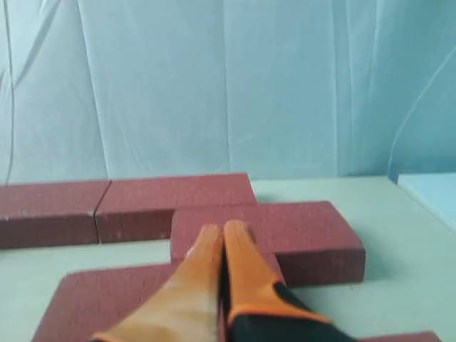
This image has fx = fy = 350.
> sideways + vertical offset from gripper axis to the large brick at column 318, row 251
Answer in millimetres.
right: 113 mm; down: 182 mm
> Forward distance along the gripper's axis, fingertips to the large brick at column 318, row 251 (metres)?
0.252 m
